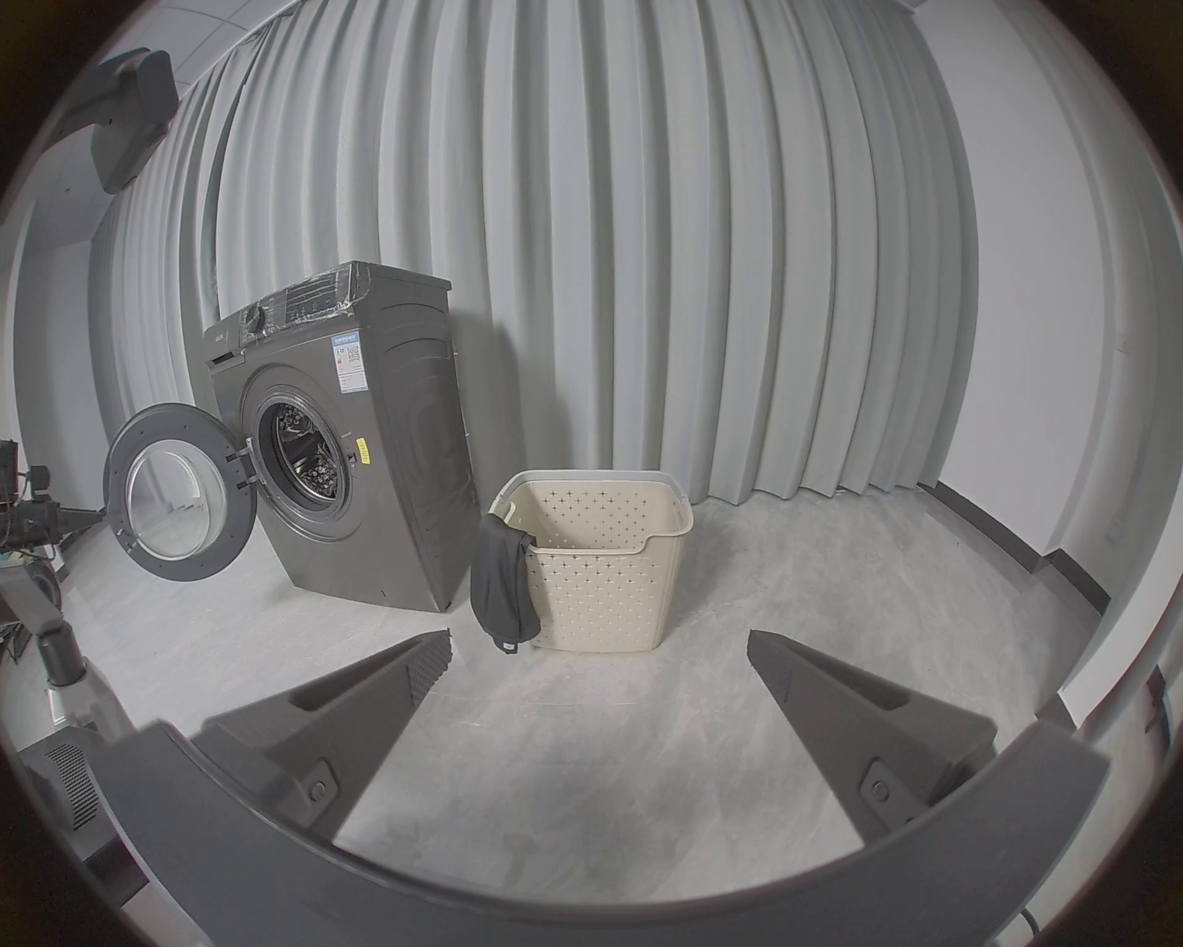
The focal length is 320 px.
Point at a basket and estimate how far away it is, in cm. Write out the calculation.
Position in the image: (610, 531)
Edges: (589, 651), (592, 471)
Apparent size = √((592 − 589)² + (651 − 471)²) = 180 px
Physical size ≈ 41.6 cm
Depth = focal length × physical size ÷ apparent size = 320 × 41.6 ÷ 180 = 74.0 cm
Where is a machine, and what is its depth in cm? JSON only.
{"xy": [334, 376], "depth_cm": 49.6}
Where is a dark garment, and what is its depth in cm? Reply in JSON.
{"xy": [503, 606], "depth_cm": 53.9}
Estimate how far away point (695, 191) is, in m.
0.778
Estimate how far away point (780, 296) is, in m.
0.918
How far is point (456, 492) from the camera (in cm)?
87.2
